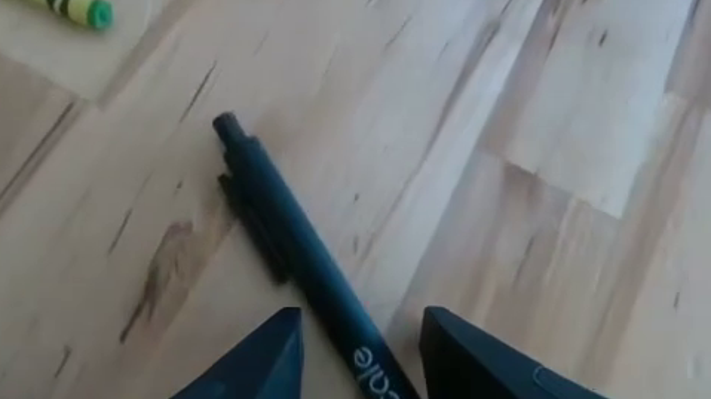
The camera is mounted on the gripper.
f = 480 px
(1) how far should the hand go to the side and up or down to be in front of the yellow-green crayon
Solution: left by 6.5cm and up by 6.8cm
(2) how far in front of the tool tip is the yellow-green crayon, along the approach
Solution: approximately 3.3cm
